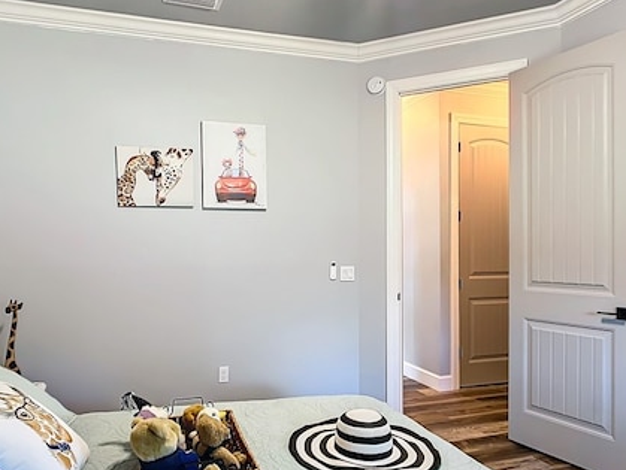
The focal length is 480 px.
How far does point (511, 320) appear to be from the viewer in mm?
3126

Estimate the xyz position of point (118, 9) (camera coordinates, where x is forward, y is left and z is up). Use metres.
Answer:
(2.81, 1.15, 1.32)

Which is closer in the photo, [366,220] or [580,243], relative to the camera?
[580,243]

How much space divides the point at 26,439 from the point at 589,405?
274 cm

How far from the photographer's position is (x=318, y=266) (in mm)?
3377

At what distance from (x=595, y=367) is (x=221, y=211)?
233 cm

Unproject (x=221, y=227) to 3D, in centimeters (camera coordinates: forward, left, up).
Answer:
(314, 60, 5)

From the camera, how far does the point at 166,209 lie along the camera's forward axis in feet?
9.87

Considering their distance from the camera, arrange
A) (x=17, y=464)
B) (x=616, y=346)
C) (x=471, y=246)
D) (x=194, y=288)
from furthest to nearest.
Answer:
1. (x=471, y=246)
2. (x=194, y=288)
3. (x=616, y=346)
4. (x=17, y=464)

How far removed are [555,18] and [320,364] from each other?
2625mm

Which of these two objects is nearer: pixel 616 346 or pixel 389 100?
pixel 616 346

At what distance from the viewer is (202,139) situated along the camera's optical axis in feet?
10.1

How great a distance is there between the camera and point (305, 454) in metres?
1.52

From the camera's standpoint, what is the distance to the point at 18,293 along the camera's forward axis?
8.87ft

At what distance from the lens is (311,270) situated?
336 centimetres

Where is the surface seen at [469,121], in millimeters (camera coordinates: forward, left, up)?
(4503, -1401, 1020)

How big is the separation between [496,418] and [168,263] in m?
2.63

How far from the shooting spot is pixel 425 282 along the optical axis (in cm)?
465

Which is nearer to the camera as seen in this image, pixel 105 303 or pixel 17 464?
pixel 17 464

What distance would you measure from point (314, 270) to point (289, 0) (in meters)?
1.69

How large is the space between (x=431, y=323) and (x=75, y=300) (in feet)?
10.2

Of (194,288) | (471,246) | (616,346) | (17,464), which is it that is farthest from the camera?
(471,246)

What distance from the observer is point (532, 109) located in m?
2.99
